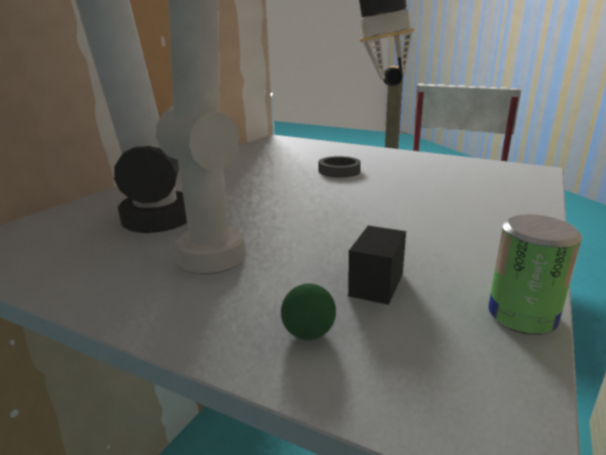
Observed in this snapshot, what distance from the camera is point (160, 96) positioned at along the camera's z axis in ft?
3.178

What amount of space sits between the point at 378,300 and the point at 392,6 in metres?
0.456

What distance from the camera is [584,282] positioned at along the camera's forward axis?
6.168ft

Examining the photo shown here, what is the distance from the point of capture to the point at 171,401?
1.189 metres

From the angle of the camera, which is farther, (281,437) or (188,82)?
(188,82)

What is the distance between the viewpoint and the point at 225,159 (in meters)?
0.530

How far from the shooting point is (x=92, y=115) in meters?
0.840

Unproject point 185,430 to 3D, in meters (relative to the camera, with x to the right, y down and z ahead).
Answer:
(-0.334, 0.581, 1.247)

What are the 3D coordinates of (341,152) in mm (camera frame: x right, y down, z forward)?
(106, -205, 1153)

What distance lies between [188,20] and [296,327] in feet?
1.131

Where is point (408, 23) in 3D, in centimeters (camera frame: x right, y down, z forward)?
(17.1, -33.1, 67.7)

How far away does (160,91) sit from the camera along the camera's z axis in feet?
3.170

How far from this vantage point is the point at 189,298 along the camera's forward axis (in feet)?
1.700

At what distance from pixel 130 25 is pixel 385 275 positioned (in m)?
0.488

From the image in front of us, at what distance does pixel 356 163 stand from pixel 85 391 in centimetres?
76.0

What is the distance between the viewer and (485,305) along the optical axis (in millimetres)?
480

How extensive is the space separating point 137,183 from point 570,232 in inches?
22.88

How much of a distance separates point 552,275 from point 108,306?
0.480m

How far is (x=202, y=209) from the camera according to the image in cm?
54.8
